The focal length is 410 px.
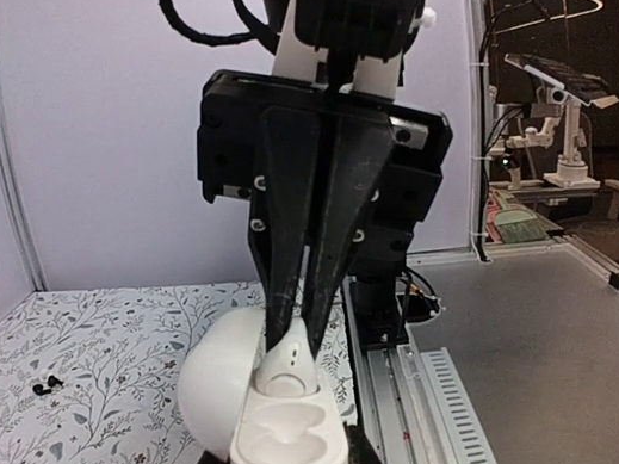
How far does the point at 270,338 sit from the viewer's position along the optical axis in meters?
0.102

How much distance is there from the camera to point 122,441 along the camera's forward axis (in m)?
0.395

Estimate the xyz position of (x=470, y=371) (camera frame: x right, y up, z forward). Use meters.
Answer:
(0.208, -0.177, 0.474)

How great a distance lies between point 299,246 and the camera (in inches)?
4.50

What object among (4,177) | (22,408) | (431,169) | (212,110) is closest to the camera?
(212,110)

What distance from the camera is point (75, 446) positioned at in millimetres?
379

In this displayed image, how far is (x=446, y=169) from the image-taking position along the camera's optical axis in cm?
76.9

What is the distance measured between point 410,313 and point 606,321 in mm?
326

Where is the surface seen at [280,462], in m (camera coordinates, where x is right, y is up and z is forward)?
(-0.005, -0.042, 0.066)

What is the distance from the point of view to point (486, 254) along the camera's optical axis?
2.604 feet

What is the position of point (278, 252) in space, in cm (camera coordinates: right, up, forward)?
(-0.9, -0.6, 11.3)

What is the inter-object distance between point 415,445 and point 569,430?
17.8 cm

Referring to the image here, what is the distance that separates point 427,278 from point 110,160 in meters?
0.671

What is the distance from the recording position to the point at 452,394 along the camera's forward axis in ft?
1.439

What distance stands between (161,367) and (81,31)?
0.673 meters

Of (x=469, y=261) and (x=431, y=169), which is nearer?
(x=431, y=169)

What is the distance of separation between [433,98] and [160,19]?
544 millimetres

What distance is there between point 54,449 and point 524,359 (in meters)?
0.608

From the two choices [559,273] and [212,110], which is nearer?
[212,110]

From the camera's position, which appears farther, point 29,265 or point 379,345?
point 29,265

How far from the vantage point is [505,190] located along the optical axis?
1.040m

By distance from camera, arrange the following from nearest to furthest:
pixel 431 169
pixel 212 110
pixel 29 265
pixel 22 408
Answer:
1. pixel 212 110
2. pixel 431 169
3. pixel 22 408
4. pixel 29 265

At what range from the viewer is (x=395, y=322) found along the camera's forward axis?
57.9cm
